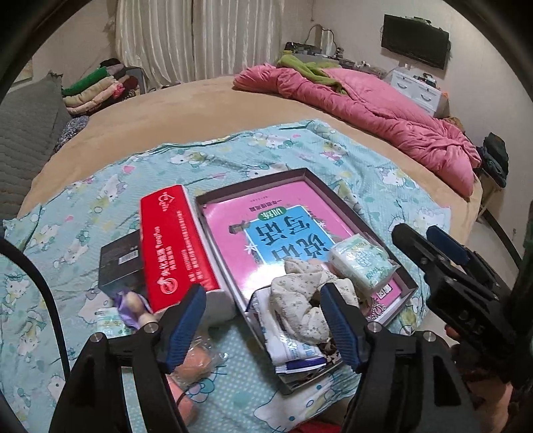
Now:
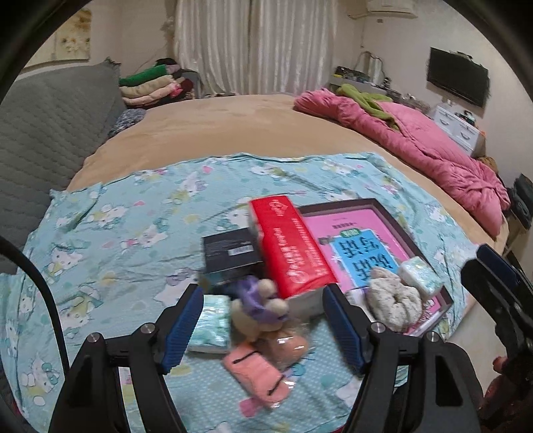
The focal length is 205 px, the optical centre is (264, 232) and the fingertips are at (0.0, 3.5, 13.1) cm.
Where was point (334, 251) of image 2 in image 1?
[249, 239]
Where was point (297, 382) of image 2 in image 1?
[206, 401]
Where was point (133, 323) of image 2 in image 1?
[64, 341]
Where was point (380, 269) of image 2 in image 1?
[293, 260]
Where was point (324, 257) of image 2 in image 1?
[207, 255]
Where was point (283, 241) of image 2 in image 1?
[159, 243]
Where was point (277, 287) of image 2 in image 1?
[148, 300]
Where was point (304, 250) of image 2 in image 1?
[180, 251]
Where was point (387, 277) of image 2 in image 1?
[301, 272]
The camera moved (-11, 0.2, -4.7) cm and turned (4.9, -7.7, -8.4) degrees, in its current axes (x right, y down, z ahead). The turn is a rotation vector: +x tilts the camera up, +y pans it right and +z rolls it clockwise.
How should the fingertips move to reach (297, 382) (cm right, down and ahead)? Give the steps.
In image 1: (206, 401)
Lens distortion: too large to triangulate
Estimated depth ~ 20.2 cm
Right of the camera ~ 4.1 cm
Down from the camera ~ 18.6 cm
Offset = (right, down, depth) - fingertips = (4.1, 18.6, 20.2) - (0.0, 3.5, 13.1) = (4.1, 15.1, 7.1) cm
If I closed now, would that point be between the fingertips? no
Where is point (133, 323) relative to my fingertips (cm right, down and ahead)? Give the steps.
In image 1: (64, 341)
Lens distortion: too large to triangulate
Estimated depth ~ 23.6 cm
Right of the camera ~ -19.5 cm
Down from the camera ~ 13.4 cm
Offset = (right, down, depth) - fingertips = (-19.5, 13.4, 23.6) - (0.0, 3.5, 13.1) = (-19.5, 9.9, 10.5) cm
If I closed now, would that point be between the fingertips? no
